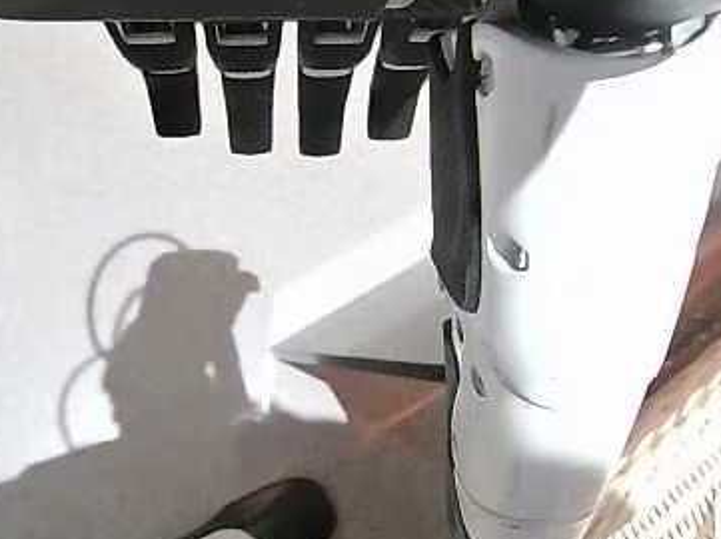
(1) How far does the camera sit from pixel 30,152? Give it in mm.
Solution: 546 millimeters
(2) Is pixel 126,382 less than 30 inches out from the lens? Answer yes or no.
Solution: yes
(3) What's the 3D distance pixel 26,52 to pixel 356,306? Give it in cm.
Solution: 38.1 centimeters
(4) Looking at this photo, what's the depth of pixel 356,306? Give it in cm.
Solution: 60.5 centimeters
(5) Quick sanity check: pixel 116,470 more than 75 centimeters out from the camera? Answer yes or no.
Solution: no
